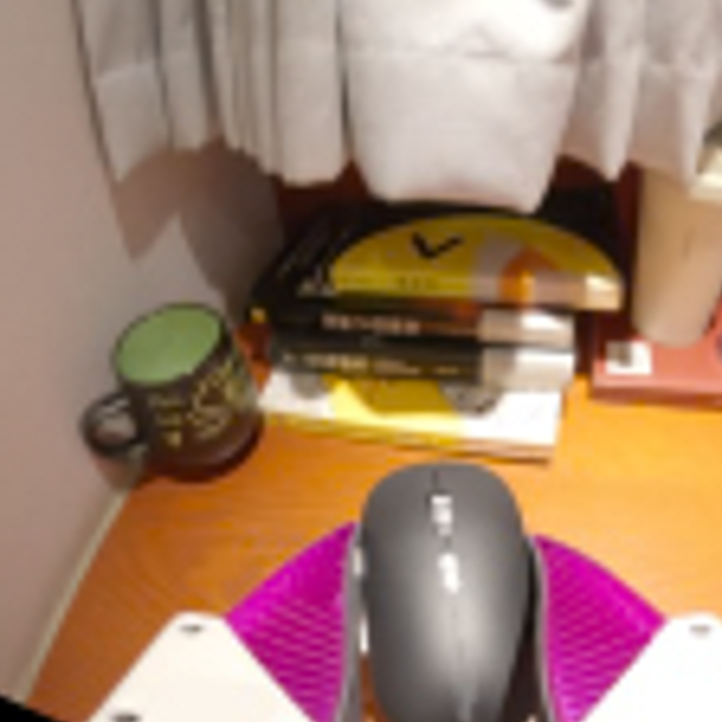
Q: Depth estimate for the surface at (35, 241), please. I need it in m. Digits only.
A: 0.288
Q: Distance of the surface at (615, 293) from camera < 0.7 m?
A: yes
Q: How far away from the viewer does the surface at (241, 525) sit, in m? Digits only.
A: 0.363
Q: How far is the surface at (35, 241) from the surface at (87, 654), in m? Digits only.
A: 0.258
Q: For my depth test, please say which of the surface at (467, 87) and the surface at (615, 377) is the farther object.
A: surface at (615, 377)
